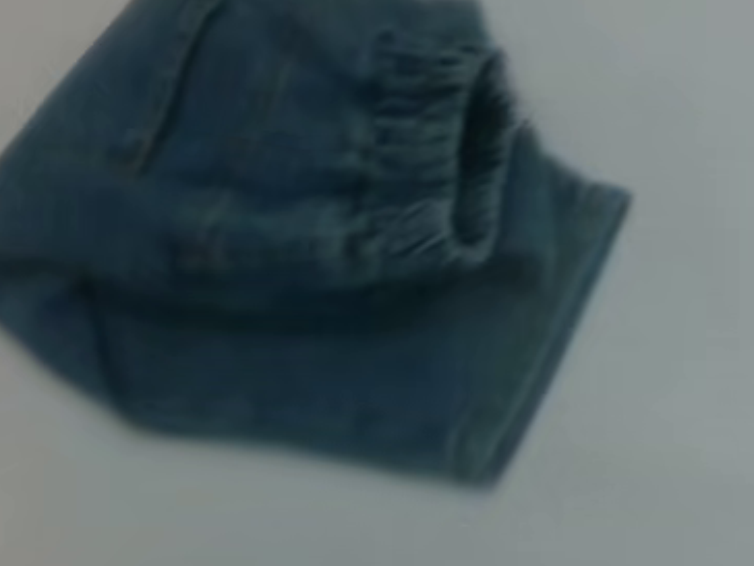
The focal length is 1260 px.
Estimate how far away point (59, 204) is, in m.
0.58
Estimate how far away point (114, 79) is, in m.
0.62
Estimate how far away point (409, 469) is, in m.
0.54
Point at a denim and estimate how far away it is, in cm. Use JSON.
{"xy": [282, 220], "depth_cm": 54.9}
